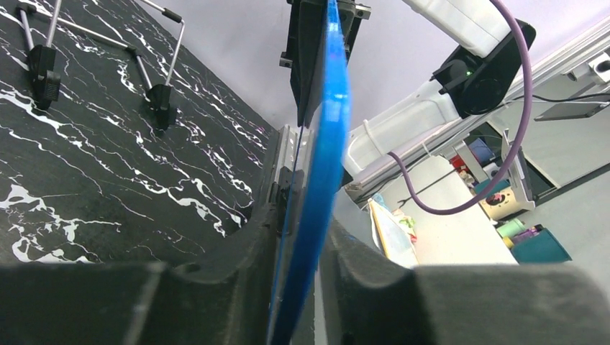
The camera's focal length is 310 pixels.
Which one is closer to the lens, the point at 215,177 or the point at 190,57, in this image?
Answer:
point at 215,177
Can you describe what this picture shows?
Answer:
A close, tilted view shows a long blue-edged item in front of a black surface with white marble-like veins, with black and silver frames, a white and black robot arm with a purple cable, and a cluttered white surface in the background.
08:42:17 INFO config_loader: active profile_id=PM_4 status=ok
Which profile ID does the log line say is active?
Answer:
PM_4
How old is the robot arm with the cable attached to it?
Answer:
The photo doesn't show how old the robot arm is, so I can't tell.
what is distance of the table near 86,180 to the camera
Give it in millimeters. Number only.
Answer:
327
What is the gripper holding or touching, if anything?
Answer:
A long, thin item with a blue edge
